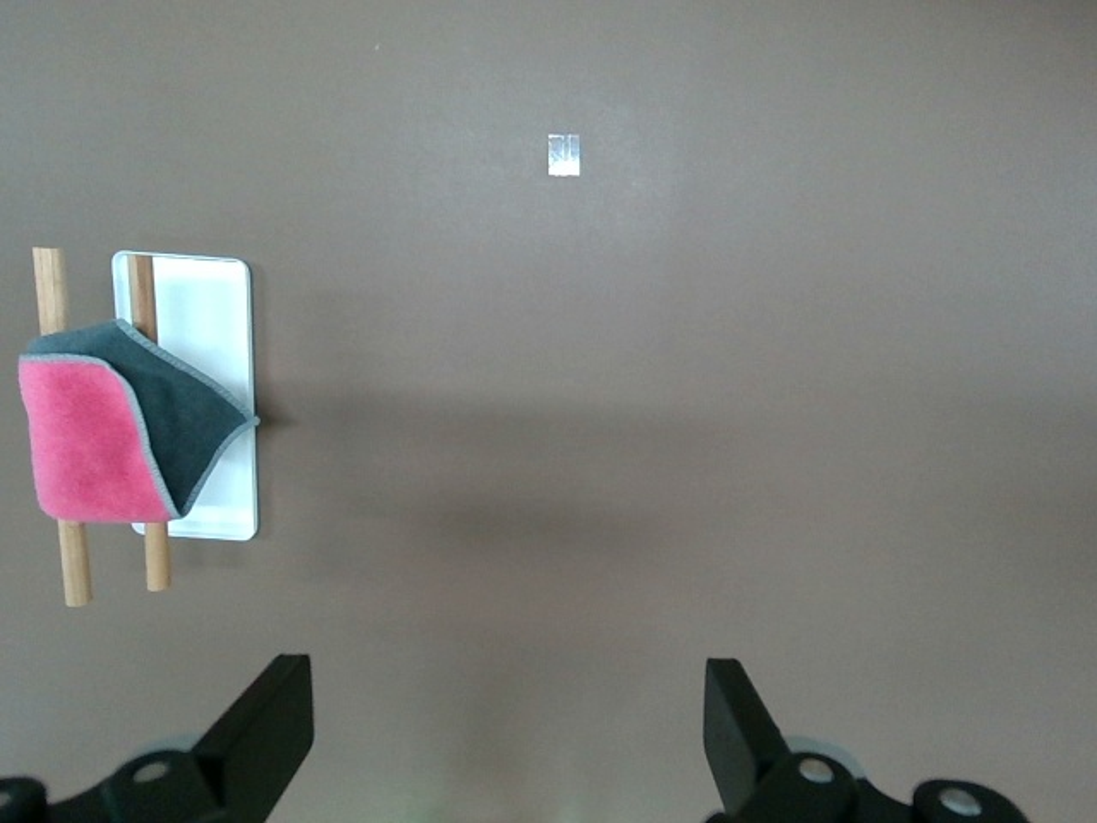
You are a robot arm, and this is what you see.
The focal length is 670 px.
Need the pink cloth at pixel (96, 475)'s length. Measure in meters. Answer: About 0.111 m.
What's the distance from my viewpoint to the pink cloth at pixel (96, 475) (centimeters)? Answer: Estimated at 43.6 cm.
